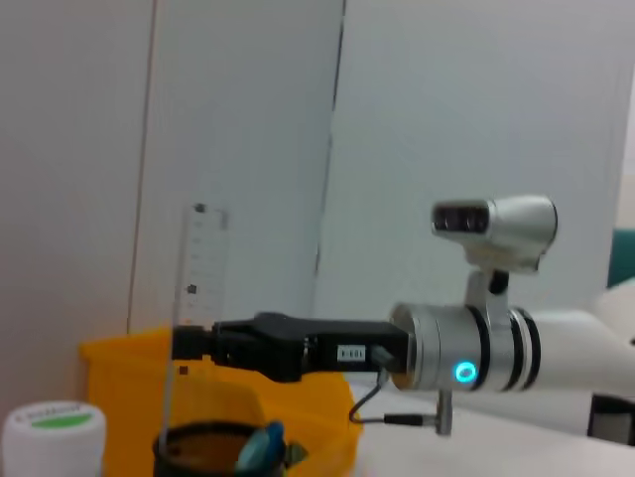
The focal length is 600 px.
How far back from the lens is the point at (114, 441)?
A: 76.3 centimeters B: 52.1 centimeters
B
Need depth of the point at (263, 251) from the camera.
A: 78.4 centimeters B: 152.9 centimeters C: 40.2 centimeters
A
From where the camera sits, does the point at (347, 451) lie nearer than the point at (632, 249)?
A: No B: Yes
B
For the point at (315, 220) and the point at (207, 424), whose distance to the camera is larger?
A: the point at (315, 220) B: the point at (207, 424)
A
Could you estimate how far the point at (532, 457) is from the camera?
A: 9.1 centimeters B: 34.8 centimeters C: 17.8 centimeters D: 67.9 centimeters
D
